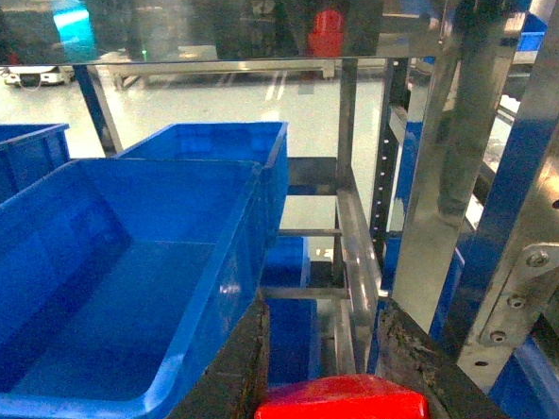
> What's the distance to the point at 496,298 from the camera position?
Looks like 310 mm.
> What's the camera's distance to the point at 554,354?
It's about 313 mm away.
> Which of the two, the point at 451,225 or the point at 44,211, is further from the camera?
The point at 44,211, it's more distant.
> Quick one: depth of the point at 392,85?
It's about 871 mm away.
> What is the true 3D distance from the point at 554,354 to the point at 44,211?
Estimated: 653 mm.
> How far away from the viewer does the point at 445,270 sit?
It's about 260 mm away.
